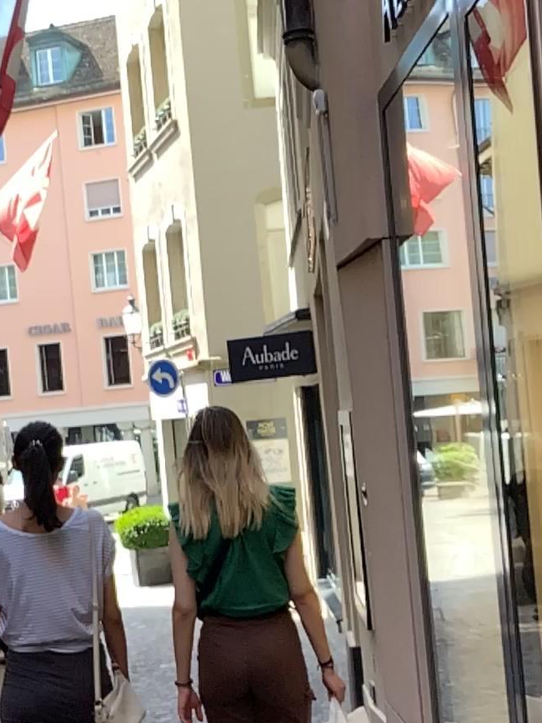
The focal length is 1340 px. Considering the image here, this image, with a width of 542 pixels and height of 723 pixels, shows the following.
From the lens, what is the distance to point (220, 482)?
4049mm

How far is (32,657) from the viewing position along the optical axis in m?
3.90

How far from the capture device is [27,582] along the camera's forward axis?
12.8 ft

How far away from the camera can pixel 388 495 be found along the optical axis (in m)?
4.63

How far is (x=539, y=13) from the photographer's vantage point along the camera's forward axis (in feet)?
7.89

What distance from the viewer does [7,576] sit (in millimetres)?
3925

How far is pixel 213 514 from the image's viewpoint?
4.05 m

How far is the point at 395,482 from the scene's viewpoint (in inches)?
182

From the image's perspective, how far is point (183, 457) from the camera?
13.6 ft
